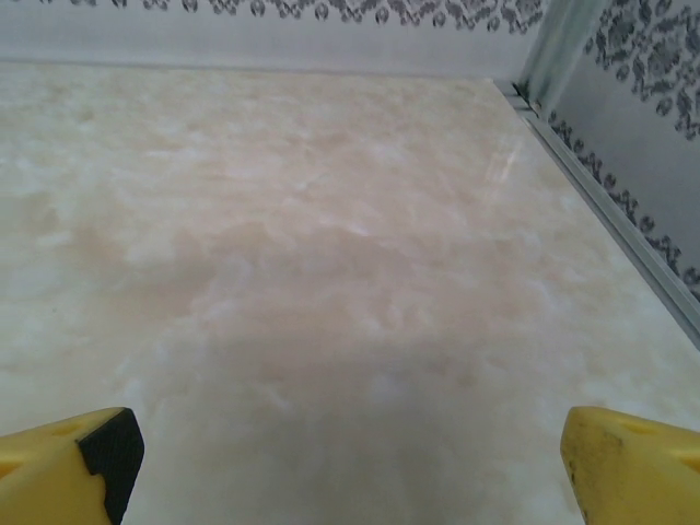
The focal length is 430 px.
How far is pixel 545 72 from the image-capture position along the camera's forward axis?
18.44 inches

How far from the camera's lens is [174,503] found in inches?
6.45

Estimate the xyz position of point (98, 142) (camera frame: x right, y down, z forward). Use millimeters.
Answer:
(-179, -89, 304)

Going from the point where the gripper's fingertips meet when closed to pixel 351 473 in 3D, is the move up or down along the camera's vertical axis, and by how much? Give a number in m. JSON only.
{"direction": "down", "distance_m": 0.051}

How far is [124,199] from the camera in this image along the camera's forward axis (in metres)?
0.269

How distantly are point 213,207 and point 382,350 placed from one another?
14.2 centimetres

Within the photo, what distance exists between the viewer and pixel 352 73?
17.62 inches

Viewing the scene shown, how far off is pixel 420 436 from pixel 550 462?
60mm

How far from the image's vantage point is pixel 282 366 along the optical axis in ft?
0.679

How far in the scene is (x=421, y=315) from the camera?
0.778ft

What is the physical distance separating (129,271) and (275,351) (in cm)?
9.4

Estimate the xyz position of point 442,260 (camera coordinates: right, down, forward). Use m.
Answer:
(0.057, -0.004, 0.266)

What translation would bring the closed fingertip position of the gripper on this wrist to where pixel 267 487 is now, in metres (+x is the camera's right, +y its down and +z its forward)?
(-0.034, 0.053, 0.078)

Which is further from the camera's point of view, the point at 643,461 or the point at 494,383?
the point at 494,383

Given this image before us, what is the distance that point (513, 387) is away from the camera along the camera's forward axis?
0.214m

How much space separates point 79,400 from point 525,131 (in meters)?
0.386

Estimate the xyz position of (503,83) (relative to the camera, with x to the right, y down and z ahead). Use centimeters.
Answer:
(17.3, -20.7, 48.3)

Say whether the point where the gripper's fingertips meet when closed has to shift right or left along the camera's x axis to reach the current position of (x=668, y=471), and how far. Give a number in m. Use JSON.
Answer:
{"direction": "right", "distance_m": 0.048}

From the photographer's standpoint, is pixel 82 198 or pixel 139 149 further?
pixel 139 149

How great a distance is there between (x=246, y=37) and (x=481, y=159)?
25.6 cm

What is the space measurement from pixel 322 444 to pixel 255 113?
272 millimetres

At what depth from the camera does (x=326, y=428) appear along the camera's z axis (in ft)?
0.624

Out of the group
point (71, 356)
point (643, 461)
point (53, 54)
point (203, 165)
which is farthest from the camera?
point (53, 54)

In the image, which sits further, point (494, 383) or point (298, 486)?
point (494, 383)

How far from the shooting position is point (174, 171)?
11.54 inches

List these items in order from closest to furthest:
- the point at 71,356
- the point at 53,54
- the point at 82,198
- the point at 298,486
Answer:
the point at 298,486, the point at 71,356, the point at 82,198, the point at 53,54

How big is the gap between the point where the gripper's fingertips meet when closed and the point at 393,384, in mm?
118
